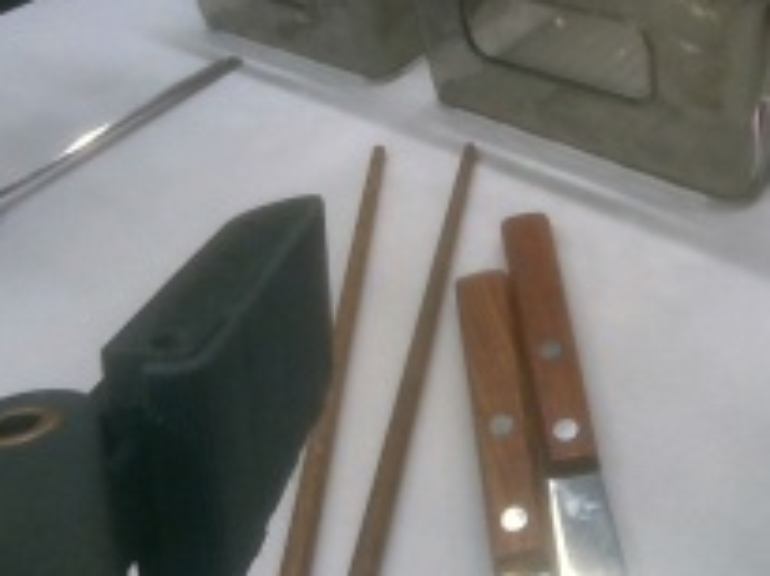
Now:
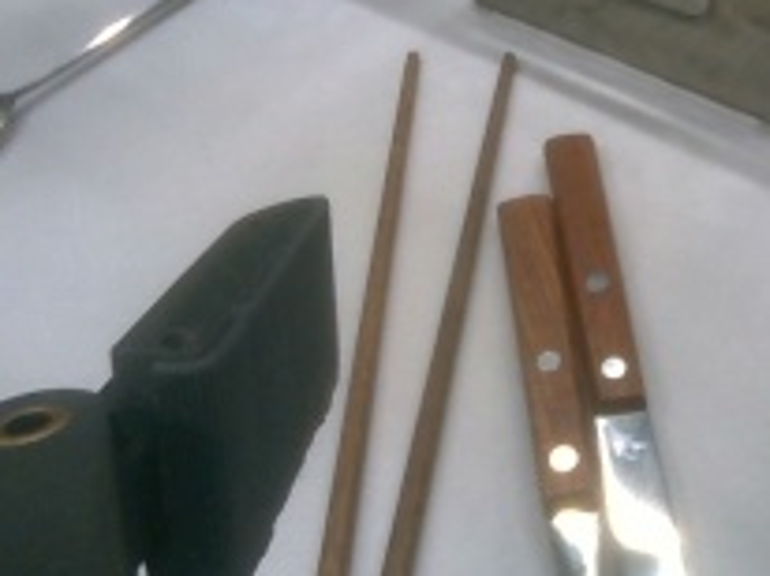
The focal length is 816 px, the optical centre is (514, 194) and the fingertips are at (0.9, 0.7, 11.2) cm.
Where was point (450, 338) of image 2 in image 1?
[407, 409]
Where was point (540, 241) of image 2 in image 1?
[495, 312]
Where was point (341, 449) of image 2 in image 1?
[294, 520]
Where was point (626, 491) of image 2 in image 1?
[577, 550]
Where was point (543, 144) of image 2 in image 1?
[501, 223]
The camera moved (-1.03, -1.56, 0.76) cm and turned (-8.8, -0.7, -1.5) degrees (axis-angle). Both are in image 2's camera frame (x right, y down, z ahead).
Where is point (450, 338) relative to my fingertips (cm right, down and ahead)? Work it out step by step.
In image 1: (407, 409)
Lens distortion: small
Without the rotation = (407, 409) rotated by (8.8, 0.7, 1.5) degrees = (416, 276)
Parallax in y = 276 - 338 = -62 px
Pixels from centre = 276 - 194 = 82 px
Depth = (focal length × move down - pixels from centre × move ahead) / parallax = (816 × (-1.56) - 82 × 0.76) / (-62) = (-1272.96 - 62.32) / (-62) = -1335.28 / (-62) = 21.5 cm
Right of the camera = (x - centre x) × depth / focal length = (450 - 514) × 21.5 / 816 = -1.7 cm
Down from the camera = (y - centre y) × depth / focal length = (338 - 194) × 21.5 / 816 = 3.8 cm
From the fingertips = (right, down, depth) - fingertips = (-1.7, 3.8, 21.5) - (0.9, 0.7, 11.2) = (-2.6, 3.1, 10.3) cm
Is that point where the fingertips would close? no
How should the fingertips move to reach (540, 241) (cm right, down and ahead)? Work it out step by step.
In image 1: (495, 312)
Lens distortion: small
Without the rotation = (495, 312) rotated by (8.8, 0.7, 1.5) degrees = (504, 185)
Parallax in y = 185 - 241 = -56 px
Pixels from centre = 185 - 194 = -9 px
Depth = (focal length × move down - pixels from centre × move ahead) / parallax = (816 × (-1.56) - (-9) × 0.76) / (-56) = (-1272.96 - (-6.84)) / (-56) = -1266.12 / (-56) = 22.6 cm
Right of the camera = (x - centre x) × depth / focal length = (540 - 514) × 22.6 / 816 = 0.7 cm
Down from the camera = (y - centre y) × depth / focal length = (241 - 194) × 22.6 / 816 = 1.3 cm
From the fingertips = (right, down, depth) - fingertips = (0.7, 1.3, 22.6) - (0.9, 0.7, 11.2) = (-0.2, 0.6, 11.4) cm
Is that point where the fingertips would close? no
